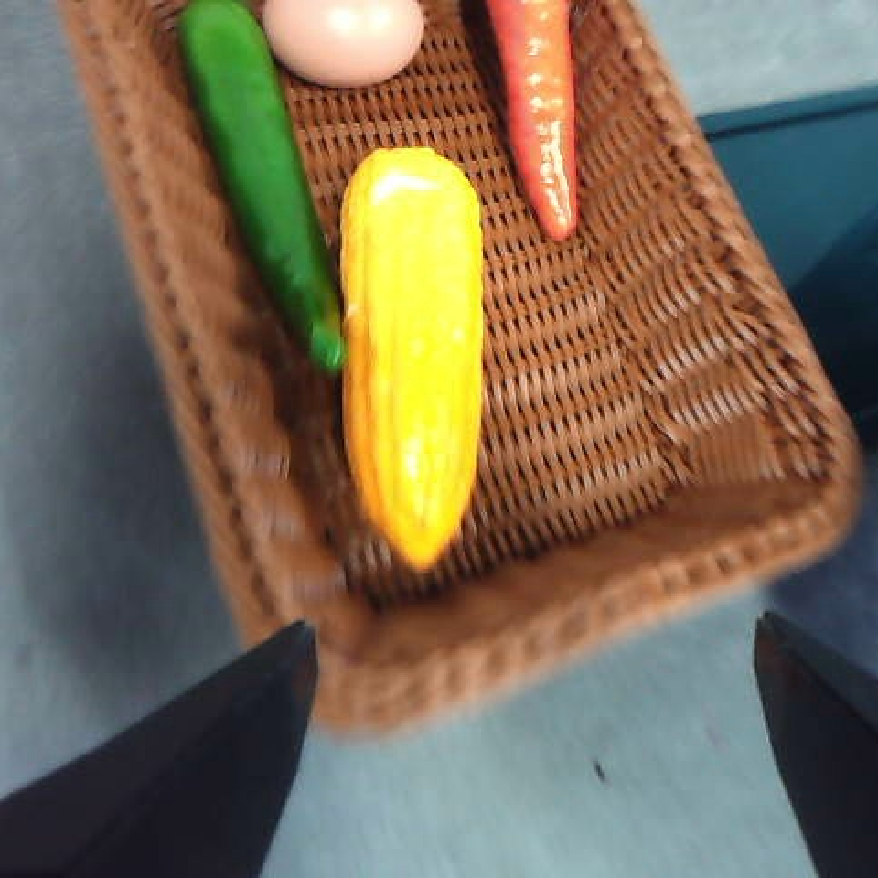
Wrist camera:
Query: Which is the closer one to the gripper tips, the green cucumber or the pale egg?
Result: the green cucumber
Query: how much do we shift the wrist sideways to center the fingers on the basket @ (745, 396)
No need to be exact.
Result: right by 72 mm
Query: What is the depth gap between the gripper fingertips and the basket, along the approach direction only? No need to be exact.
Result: 175 mm
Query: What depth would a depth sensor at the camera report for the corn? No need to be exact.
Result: 258 mm
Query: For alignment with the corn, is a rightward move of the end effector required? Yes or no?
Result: no
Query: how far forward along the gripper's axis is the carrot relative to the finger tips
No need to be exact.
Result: 236 mm
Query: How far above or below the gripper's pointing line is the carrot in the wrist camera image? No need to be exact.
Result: up by 77 mm
